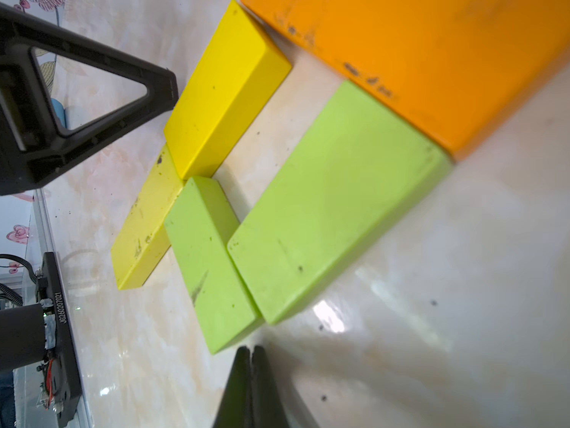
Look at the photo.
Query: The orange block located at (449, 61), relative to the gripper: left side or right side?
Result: Hmm, right.
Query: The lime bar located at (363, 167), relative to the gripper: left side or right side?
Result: Hmm, right.
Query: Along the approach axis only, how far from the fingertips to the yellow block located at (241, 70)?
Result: Estimated 3.8 centimeters.
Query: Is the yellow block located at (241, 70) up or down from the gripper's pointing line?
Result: It's up.
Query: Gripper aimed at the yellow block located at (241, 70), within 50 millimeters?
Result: nope
